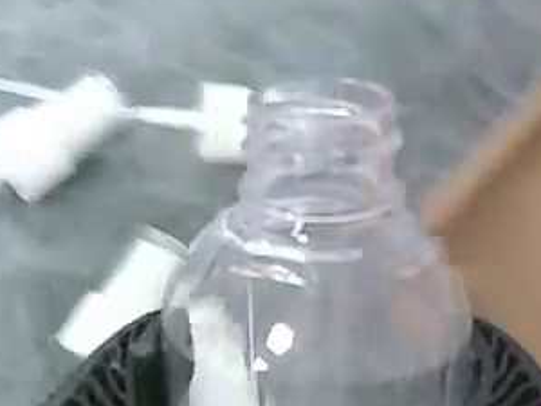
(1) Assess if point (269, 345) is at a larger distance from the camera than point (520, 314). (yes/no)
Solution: No
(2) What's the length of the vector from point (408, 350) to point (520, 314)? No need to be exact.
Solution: 157 mm
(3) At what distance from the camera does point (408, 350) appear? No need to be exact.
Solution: 116 mm
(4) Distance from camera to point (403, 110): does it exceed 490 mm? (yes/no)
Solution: No
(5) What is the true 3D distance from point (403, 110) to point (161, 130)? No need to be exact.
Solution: 84 mm
